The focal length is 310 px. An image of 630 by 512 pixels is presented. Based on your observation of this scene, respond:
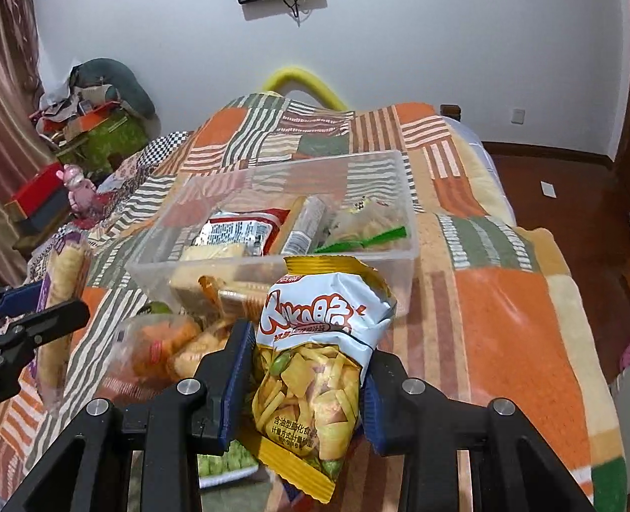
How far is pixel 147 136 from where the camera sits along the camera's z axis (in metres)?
1.682

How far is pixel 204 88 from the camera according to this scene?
57.53 inches

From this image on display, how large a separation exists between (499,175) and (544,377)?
60.66 inches

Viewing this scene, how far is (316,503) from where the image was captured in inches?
5.41

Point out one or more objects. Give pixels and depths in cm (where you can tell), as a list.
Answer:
- tube-like wrapped stick [305, 221]: 30.3 cm
- cracker pack [64, 293]: 13.0 cm
- green pea snack bag [225, 464]: 15.2 cm
- green strip [383, 239]: 23.3 cm
- red-and-white packet [238, 231]: 32.0 cm
- clear rectangular plastic bin [399, 219]

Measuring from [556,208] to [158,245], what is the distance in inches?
62.60

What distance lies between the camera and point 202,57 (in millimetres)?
1323

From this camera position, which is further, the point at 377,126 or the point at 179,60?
the point at 179,60

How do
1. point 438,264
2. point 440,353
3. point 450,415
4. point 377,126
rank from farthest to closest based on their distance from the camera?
point 377,126, point 438,264, point 440,353, point 450,415

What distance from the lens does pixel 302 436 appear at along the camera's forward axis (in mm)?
78

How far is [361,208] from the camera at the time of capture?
0.265 m

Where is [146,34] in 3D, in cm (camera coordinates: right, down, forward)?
(-91.7, -124.3, 119.9)

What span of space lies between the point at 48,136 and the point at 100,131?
1.440 feet

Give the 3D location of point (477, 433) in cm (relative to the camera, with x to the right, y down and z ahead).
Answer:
(4.3, 4.5, 6.2)

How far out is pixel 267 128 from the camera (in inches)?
29.58

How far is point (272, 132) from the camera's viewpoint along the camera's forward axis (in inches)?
28.19

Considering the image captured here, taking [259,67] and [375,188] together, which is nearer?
[375,188]

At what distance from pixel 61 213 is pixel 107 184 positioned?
0.235 metres
